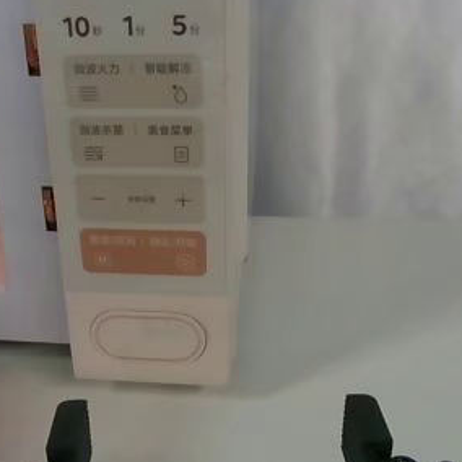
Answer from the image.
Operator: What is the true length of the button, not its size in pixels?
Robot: 5.7 cm.
